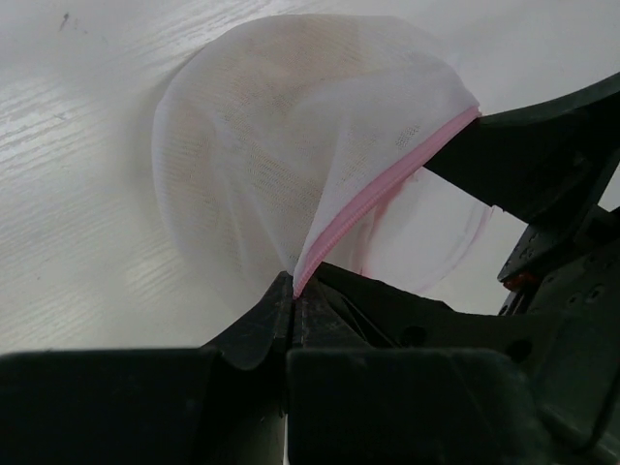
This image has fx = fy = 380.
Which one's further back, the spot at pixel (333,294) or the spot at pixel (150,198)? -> The spot at pixel (150,198)
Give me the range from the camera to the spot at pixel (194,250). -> 24.4 cm
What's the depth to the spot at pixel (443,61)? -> 27.2 cm
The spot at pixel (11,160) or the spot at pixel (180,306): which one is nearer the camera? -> The spot at pixel (11,160)
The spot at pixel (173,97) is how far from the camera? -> 21.3 cm
